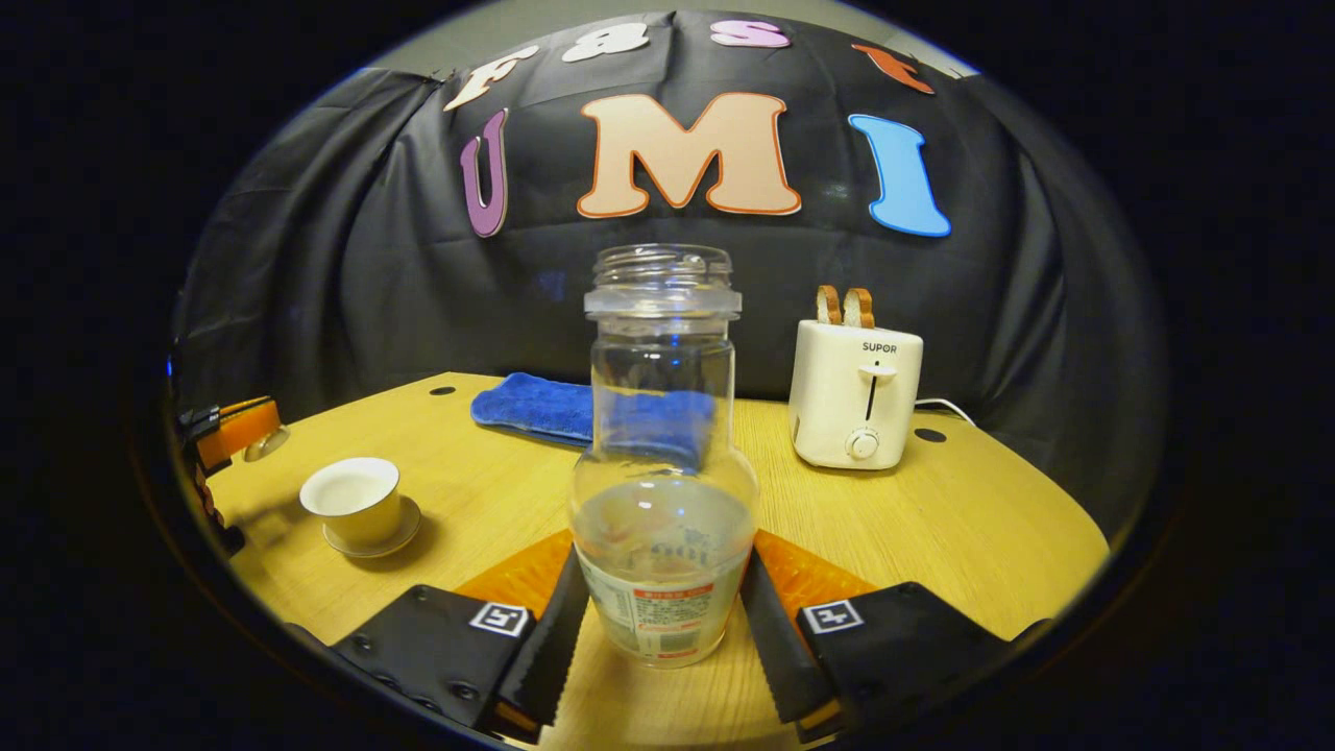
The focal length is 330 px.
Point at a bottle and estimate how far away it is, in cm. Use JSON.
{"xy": [664, 488], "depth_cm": 8.7}
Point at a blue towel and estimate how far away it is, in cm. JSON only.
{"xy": [660, 426], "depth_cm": 8.7}
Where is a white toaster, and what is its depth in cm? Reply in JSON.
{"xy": [855, 363], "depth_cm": 27.2}
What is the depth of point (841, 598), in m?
0.074
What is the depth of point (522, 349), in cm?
62.4
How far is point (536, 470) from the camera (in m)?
0.306
